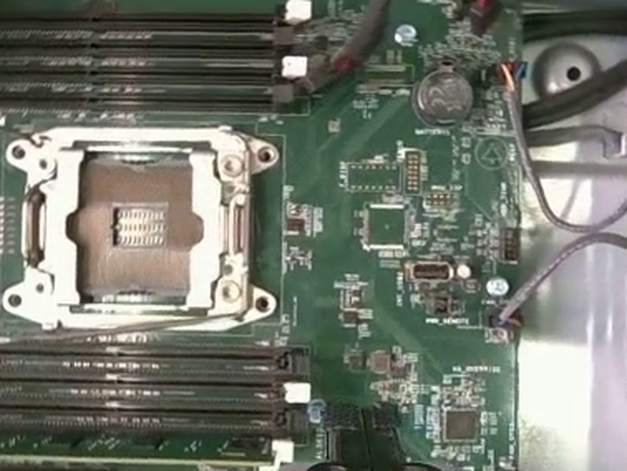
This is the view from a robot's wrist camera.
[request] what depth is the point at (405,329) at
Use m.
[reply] Its depth is about 0.246 m.
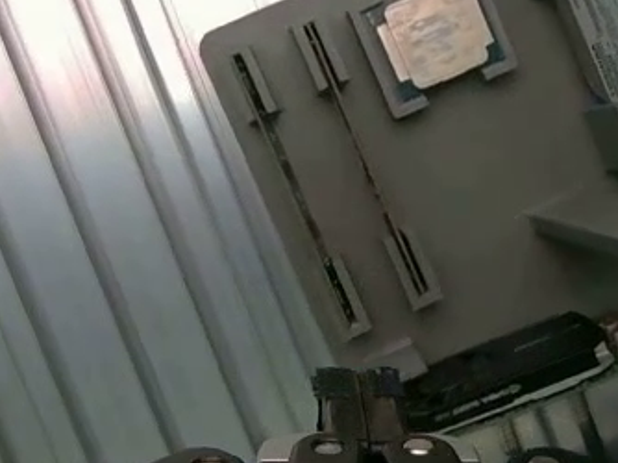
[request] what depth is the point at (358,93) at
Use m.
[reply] Its depth is about 0.348 m.
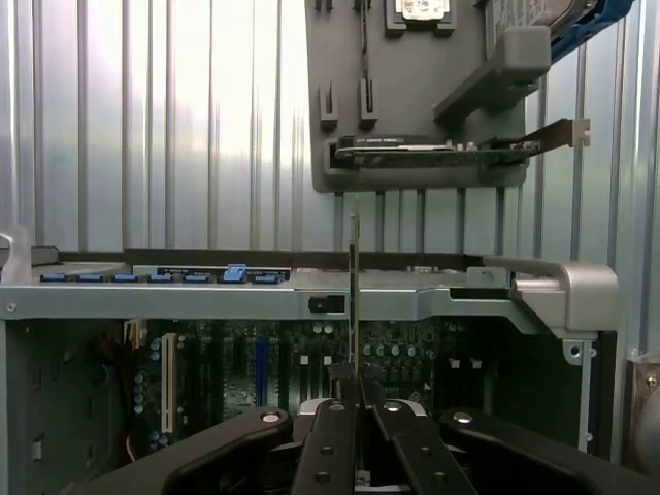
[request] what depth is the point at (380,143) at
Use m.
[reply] Its depth is about 0.307 m.
